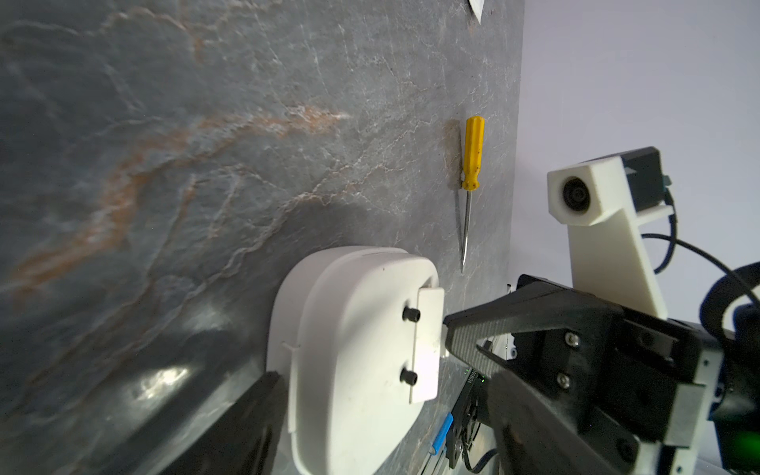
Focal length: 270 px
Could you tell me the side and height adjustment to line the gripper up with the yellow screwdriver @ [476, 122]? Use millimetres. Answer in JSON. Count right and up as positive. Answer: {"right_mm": 91, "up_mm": 61}
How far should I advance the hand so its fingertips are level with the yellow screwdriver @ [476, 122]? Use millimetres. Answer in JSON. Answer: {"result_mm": 216}
